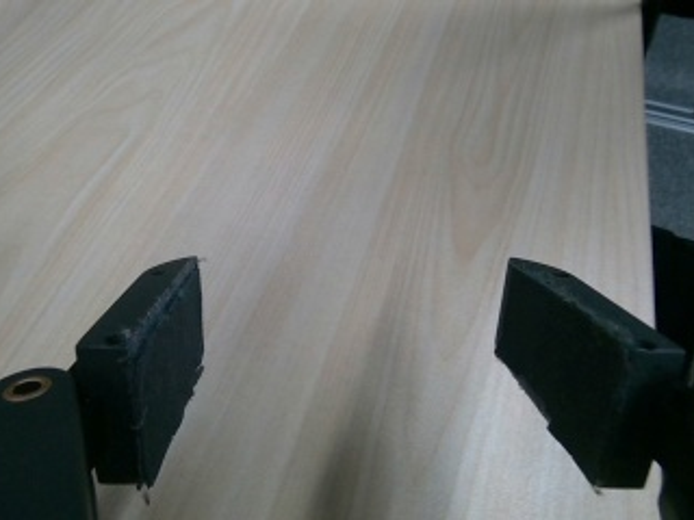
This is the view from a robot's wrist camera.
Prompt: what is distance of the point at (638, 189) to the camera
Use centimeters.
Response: 21.0cm

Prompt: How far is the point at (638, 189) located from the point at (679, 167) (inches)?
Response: 47.2in

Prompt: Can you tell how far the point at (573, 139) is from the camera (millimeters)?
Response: 225mm

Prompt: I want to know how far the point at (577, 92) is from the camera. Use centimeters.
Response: 24.5cm

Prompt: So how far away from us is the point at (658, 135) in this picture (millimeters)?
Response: 1248mm

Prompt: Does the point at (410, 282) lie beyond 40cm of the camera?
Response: nope

